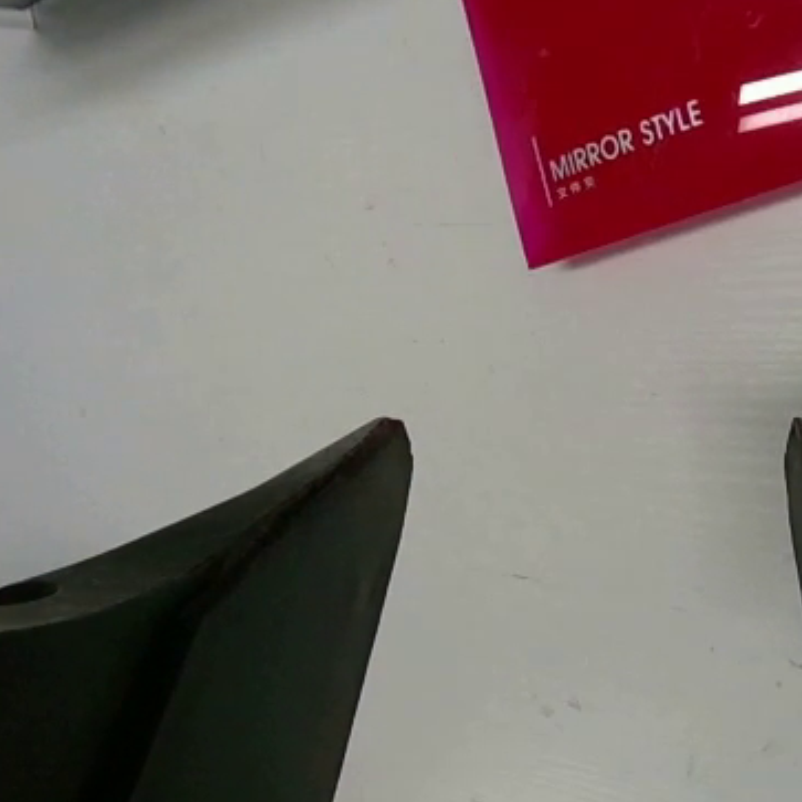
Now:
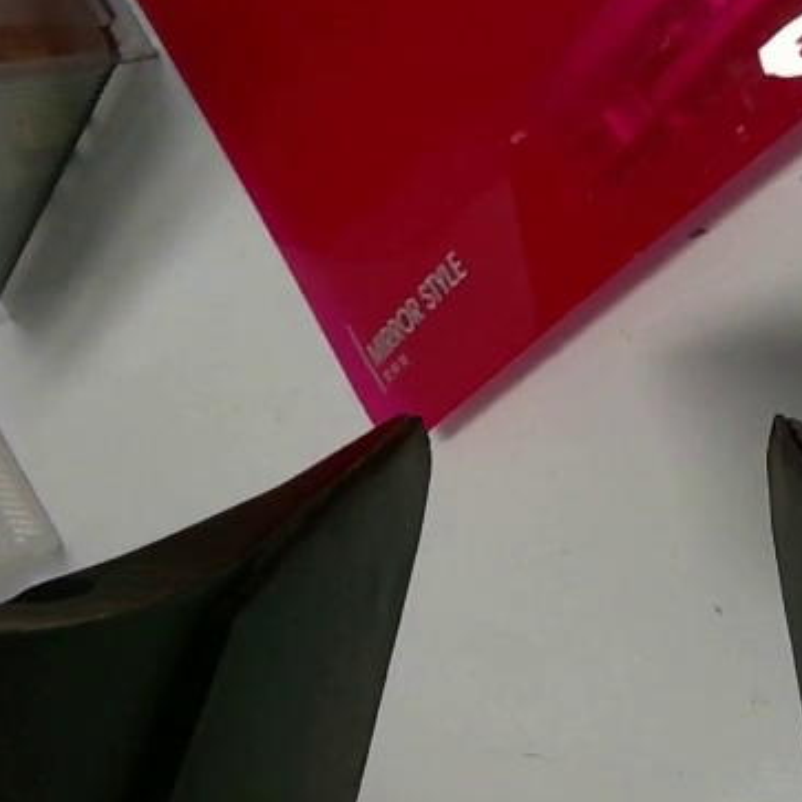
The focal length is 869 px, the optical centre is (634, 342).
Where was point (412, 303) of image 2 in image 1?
[625, 134]
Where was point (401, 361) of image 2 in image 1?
[585, 182]
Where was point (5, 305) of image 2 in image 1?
[37, 13]
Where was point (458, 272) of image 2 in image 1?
[693, 120]
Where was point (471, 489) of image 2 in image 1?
[578, 319]
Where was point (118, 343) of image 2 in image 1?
[183, 88]
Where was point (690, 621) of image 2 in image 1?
[761, 475]
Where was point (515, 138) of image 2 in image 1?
[799, 24]
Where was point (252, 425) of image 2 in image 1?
[331, 208]
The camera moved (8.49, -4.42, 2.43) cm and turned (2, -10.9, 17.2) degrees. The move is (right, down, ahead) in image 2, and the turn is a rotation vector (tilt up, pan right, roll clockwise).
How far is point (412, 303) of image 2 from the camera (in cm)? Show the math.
Match in image 1: (625, 134)
Lens distortion: small
Without the rotation = (625, 134) rotated by (-2, 10.9, -17.2) degrees = (732, 151)
Disparity in x = 732 - 412 = 320 px
Pixels from centre = 732 - 634 = 98 px
Depth = (focal length * move right - pixels from centre * move ahead) / disparity = (869 * 8.49 - 98 * 2.43) / 320 = (7377.81 - 238.14) / 320 = 7139.67 / 320 = 22.3 cm
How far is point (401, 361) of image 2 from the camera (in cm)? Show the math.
Match in image 1: (585, 182)
Lens distortion: small
Without the rotation = (585, 182) rotated by (-2, 10.9, -17.2) degrees = (708, 209)
Disparity in x = 708 - 401 = 307 px
Pixels from centre = 708 - 634 = 74 px
Depth = (focal length * move right - pixels from centre * move ahead) / disparity = (869 * 8.49 - 74 * 2.43) / 307 = (7377.81 - 179.82) / 307 = 7197.99 / 307 = 23.4 cm
